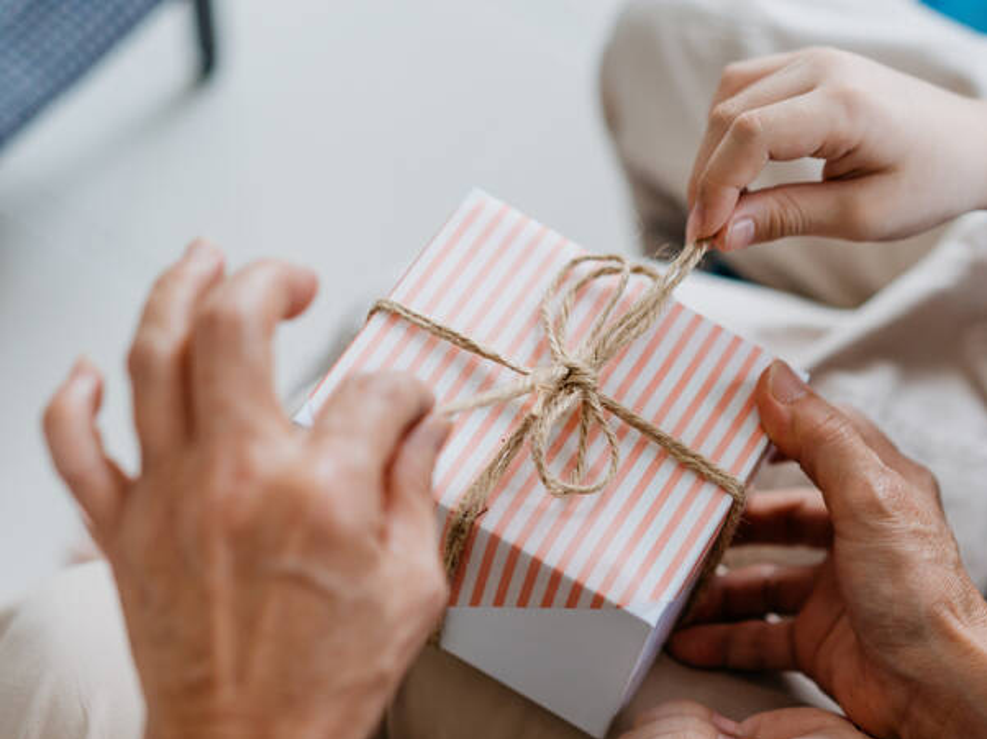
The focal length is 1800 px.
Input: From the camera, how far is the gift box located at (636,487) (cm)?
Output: 53.9 centimetres
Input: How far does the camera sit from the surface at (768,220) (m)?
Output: 0.578 metres
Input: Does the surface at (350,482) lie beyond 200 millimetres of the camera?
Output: yep
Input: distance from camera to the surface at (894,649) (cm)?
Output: 56.6 centimetres
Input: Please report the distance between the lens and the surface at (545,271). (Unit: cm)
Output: 56.0 centimetres
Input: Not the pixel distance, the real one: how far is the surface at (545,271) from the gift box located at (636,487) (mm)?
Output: 76 millimetres
